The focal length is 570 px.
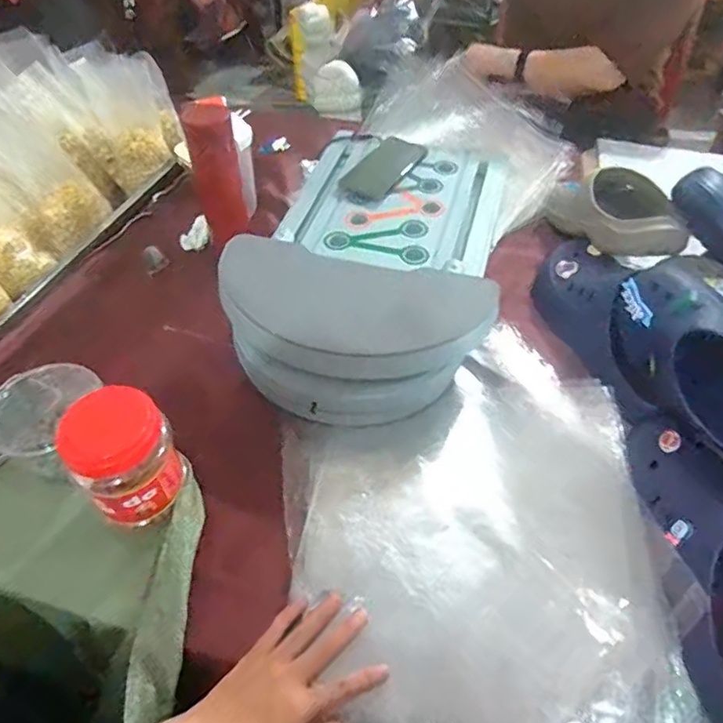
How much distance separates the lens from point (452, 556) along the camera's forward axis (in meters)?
0.548

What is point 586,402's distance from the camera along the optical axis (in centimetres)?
62.4

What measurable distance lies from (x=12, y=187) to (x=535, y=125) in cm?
84.2

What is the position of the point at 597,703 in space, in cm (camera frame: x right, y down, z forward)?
(18.1, 26.3, 45.8)

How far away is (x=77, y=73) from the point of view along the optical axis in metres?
0.871

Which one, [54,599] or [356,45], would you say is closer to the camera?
[54,599]

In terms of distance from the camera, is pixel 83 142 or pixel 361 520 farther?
pixel 83 142

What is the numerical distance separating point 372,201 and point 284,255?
0.215 meters

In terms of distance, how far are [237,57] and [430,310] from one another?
2.465m

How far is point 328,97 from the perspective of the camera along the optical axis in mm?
1171

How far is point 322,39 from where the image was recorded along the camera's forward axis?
55.30 inches

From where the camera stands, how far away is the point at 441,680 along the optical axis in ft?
1.611

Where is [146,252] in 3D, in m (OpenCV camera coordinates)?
(-0.315, -0.161, 0.813)

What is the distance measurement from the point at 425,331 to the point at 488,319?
0.072m

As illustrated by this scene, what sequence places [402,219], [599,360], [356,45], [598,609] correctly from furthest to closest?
[356,45] → [402,219] → [599,360] → [598,609]

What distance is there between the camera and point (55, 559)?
0.558 m

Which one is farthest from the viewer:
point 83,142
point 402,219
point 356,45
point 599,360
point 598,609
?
point 356,45

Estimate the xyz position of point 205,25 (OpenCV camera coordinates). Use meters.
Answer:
(-0.671, -1.449, 2.347)

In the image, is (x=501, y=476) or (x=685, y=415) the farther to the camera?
(x=501, y=476)

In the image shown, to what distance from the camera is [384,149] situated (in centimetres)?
88.0

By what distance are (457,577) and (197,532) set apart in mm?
249

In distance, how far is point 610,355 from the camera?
0.643 m

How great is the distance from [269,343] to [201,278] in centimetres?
24.6
